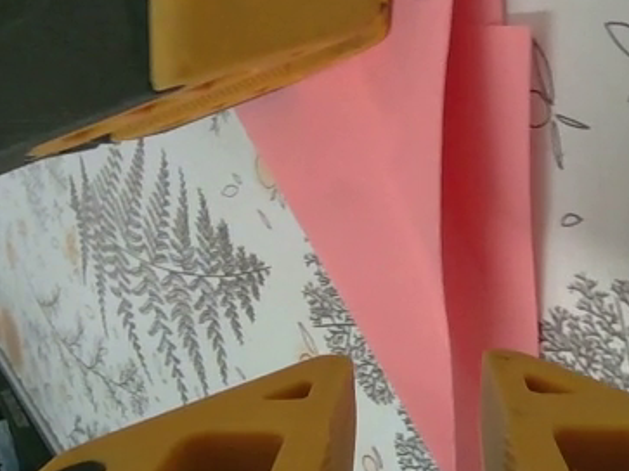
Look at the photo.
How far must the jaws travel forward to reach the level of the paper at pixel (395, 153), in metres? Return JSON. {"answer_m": 0.05}
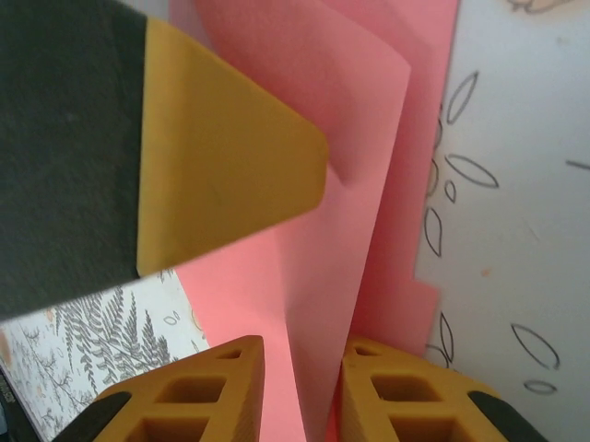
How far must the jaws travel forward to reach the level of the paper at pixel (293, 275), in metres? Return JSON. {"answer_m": 0.01}
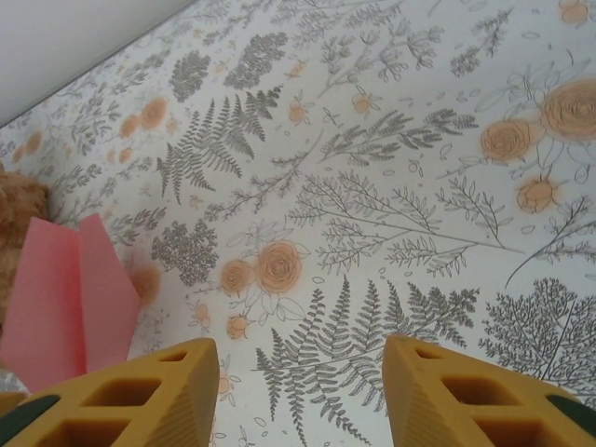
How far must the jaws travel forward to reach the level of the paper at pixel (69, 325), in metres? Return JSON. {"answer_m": 0.16}
